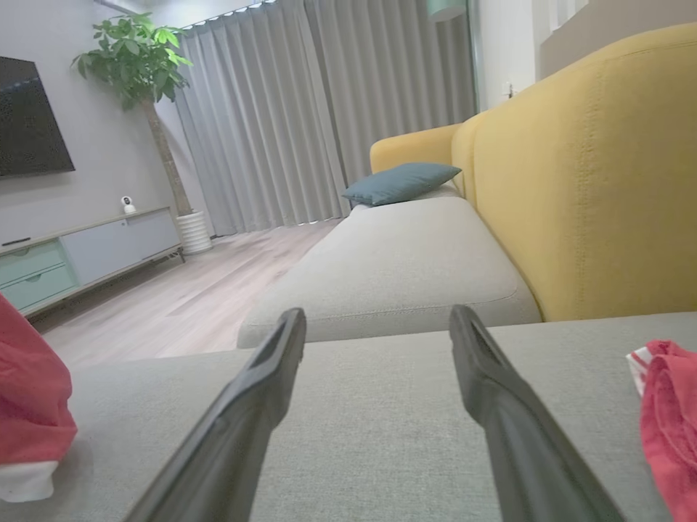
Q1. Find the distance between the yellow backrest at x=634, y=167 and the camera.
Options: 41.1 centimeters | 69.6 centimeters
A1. 41.1 centimeters

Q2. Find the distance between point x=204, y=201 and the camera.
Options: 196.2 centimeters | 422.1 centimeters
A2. 422.1 centimeters

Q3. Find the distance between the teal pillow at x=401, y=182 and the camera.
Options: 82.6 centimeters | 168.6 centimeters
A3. 168.6 centimeters

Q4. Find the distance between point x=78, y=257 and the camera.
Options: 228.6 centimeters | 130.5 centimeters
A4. 228.6 centimeters

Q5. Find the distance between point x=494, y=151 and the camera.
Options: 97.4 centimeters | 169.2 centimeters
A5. 97.4 centimeters

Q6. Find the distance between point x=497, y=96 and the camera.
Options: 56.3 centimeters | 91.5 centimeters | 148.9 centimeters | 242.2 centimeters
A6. 242.2 centimeters

